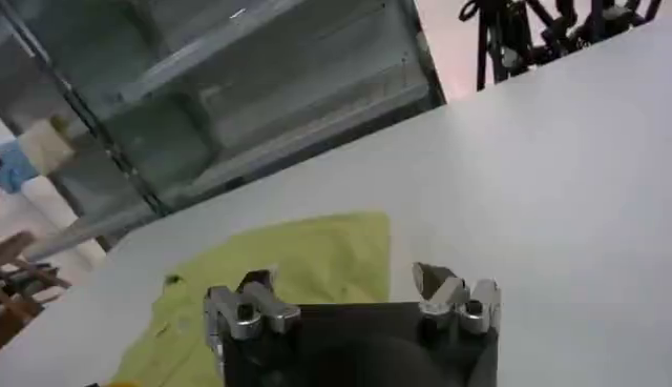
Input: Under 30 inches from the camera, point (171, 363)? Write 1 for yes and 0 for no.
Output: 1
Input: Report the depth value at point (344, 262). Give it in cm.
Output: Close to 30.5 centimeters.
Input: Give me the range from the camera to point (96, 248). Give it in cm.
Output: Approximately 195.4 centimeters.
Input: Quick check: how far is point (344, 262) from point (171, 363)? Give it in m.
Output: About 0.173 meters, straight-line.
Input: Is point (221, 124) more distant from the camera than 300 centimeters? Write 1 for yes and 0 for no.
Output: 0
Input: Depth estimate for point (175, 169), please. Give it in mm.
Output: Somewhere near 1220 millimeters.
